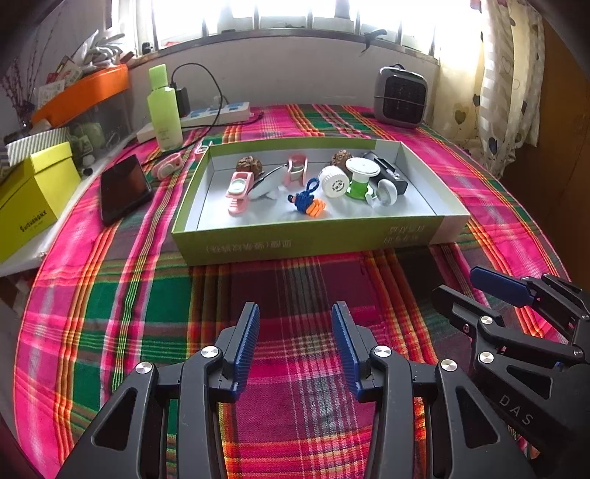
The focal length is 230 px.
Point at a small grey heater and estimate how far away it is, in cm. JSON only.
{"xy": [399, 96], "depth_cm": 34.8}
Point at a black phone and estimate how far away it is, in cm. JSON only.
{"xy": [123, 186], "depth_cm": 23.1}
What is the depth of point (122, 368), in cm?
10.7
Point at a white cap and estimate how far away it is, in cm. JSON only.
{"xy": [333, 181], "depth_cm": 20.0}
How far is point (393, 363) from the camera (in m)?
0.069
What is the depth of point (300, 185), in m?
0.229
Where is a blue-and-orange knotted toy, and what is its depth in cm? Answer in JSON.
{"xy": [305, 201], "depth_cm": 18.6}
